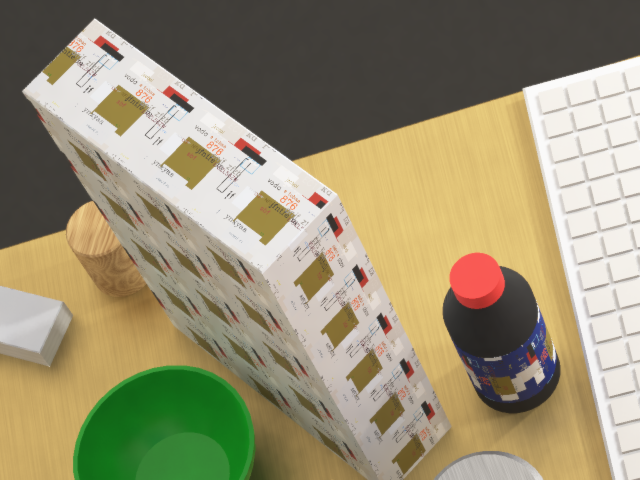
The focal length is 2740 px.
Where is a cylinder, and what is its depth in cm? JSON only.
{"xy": [102, 253], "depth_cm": 173.8}
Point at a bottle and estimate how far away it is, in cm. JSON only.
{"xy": [500, 335], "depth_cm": 159.4}
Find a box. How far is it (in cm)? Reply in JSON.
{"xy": [242, 252], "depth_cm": 143.3}
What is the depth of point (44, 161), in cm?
290.9
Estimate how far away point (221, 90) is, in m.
2.896
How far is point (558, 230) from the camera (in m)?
1.712
